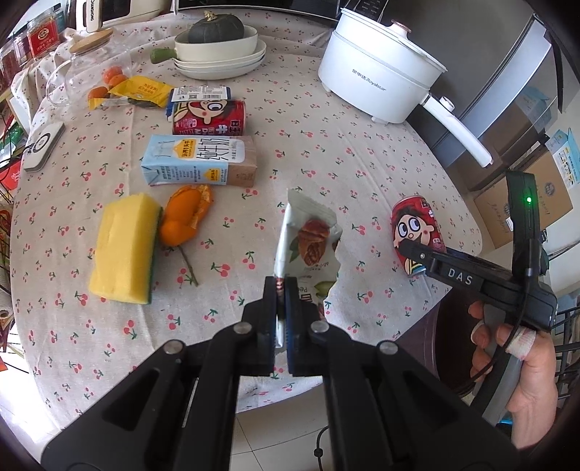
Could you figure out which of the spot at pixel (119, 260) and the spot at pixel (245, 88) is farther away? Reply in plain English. The spot at pixel (245, 88) is more distant.
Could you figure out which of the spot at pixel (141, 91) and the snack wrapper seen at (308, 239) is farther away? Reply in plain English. The spot at pixel (141, 91) is more distant.
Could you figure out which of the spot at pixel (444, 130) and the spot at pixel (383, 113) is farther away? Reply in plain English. The spot at pixel (444, 130) is more distant.
